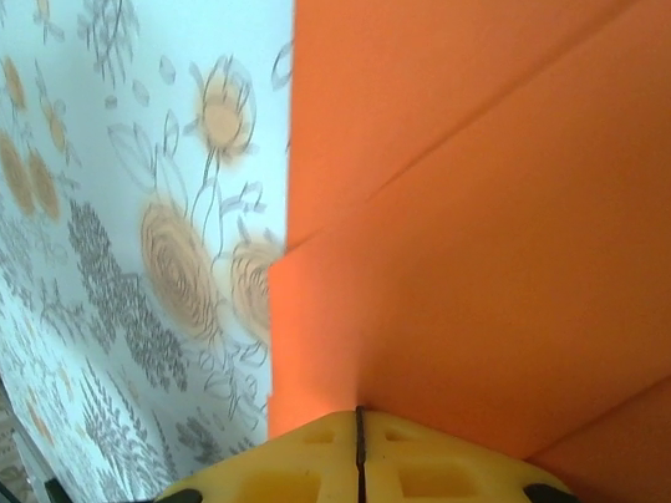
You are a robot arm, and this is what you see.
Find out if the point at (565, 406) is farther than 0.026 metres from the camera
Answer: yes
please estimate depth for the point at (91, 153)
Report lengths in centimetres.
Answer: Maybe 15.2 centimetres.
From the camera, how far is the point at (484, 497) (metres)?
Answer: The depth is 0.060 metres.
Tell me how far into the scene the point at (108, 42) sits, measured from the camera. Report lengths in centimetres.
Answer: It's roughly 12.1 centimetres from the lens.
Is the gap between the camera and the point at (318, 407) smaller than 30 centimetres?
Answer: yes
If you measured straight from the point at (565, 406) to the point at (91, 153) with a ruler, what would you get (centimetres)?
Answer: That's roughly 14.8 centimetres.
